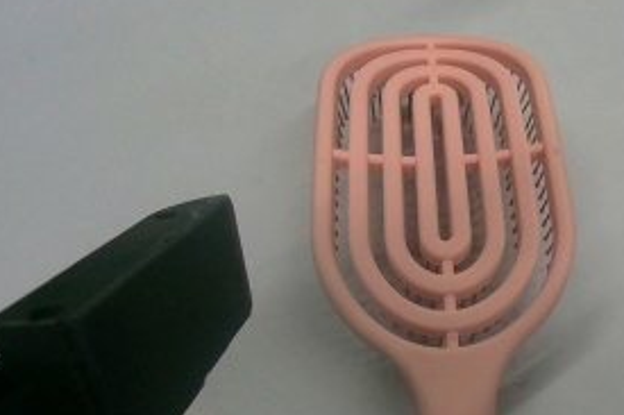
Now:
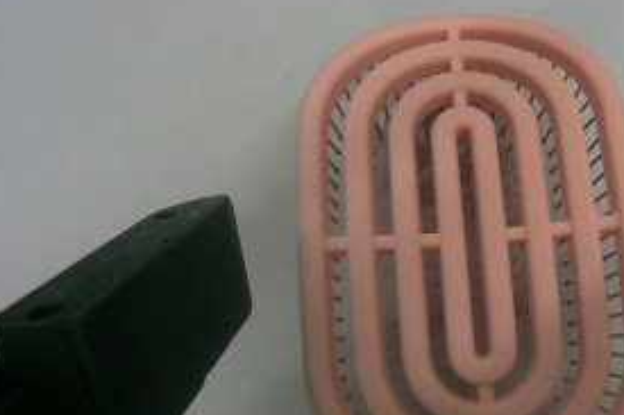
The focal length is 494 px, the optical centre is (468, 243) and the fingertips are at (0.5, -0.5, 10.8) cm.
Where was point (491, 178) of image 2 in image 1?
[454, 125]
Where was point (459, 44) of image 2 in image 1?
[434, 50]
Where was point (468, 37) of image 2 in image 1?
[440, 46]
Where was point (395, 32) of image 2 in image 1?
[387, 43]
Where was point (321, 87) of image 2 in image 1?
[331, 72]
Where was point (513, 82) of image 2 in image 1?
[472, 72]
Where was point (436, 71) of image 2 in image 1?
[416, 64]
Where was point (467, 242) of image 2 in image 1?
[435, 162]
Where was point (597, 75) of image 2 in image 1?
[531, 67]
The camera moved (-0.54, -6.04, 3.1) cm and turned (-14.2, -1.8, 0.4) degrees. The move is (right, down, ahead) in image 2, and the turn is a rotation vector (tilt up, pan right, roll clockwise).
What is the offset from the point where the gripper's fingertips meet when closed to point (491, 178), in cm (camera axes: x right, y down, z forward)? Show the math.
In image 1: (454, 125)
Lens distortion: small
With the camera's turn undone = (454, 125) rotated by (14.2, 1.8, -0.4) degrees = (468, -15)
Disparity in y = -15 - 178 = -193 px
Pixels from centre = -15 - 243 = -258 px
Depth = (focal length * move down - pixels from centre * move ahead) / disparity = (494 * (-6.04) - (-258) * 3.1) / (-193) = (-2983.76 - (-799.8)) / (-193) = -2183.96 / (-193) = 11.3 cm
Right of the camera = (x - centre x) * depth / focal length = (491 - 468) * 11.3 / 494 = 0.5 cm
Down from the camera = (y - centre y) * depth / focal length = (178 - 243) * 11.3 / 494 = -1.5 cm
From the fingertips = (right, down, depth) - fingertips = (0.5, -1.5, 11.3) - (0.5, -0.5, 10.8) = (0.0, -1.0, 0.5) cm
Between the fingers? maybe
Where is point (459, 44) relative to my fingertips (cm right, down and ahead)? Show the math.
In image 1: (434, 50)
Lens distortion: small
With the camera's turn undone = (434, 50) rotated by (14.2, 1.8, -0.4) degrees = (444, -109)
Disparity in y = -109 - 44 = -153 px
Pixels from centre = -109 - 243 = -352 px
Depth = (focal length * move down - pixels from centre * move ahead) / disparity = (494 * (-6.04) - (-352) * 3.1) / (-153) = (-2983.76 - (-1091.2)) / (-153) = -1892.56 / (-153) = 12.4 cm
Right of the camera = (x - centre x) * depth / focal length = (459 - 468) * 12.4 / 494 = -0.2 cm
Down from the camera = (y - centre y) * depth / focal length = (44 - 243) * 12.4 / 494 = -5.0 cm
From the fingertips = (right, down, depth) - fingertips = (-0.2, -5.0, 12.4) - (0.5, -0.5, 10.8) = (-0.7, -4.5, 1.6) cm
Between the fingers? no
